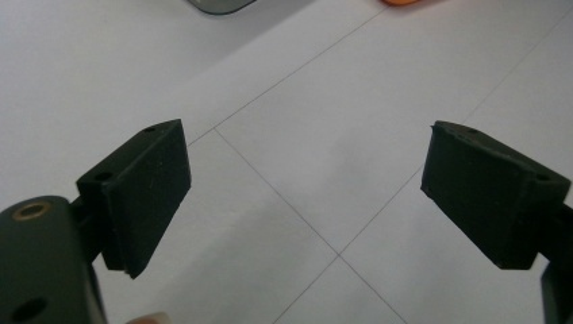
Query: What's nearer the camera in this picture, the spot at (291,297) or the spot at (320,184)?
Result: The spot at (291,297).
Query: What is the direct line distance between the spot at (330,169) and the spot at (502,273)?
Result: 8.9 centimetres.
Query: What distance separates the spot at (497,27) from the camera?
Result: 20.5 centimetres.
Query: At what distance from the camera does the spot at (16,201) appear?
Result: 14.1 centimetres.
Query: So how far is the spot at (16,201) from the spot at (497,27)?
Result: 30.9 centimetres.
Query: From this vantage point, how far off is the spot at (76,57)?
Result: 18.7 centimetres.
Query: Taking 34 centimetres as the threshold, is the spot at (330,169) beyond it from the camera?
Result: No.
